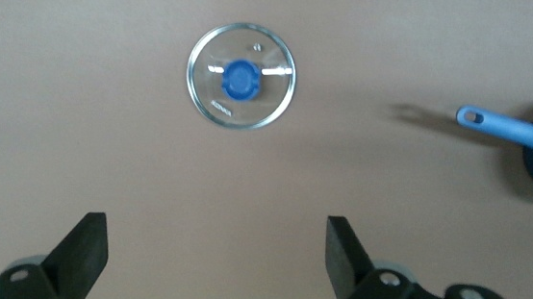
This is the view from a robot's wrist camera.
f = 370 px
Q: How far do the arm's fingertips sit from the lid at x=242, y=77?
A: Approximately 39.3 cm.
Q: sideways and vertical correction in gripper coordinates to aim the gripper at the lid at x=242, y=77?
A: Right 1.3 cm, then up 5.6 cm.
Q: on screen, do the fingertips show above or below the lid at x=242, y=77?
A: Below.
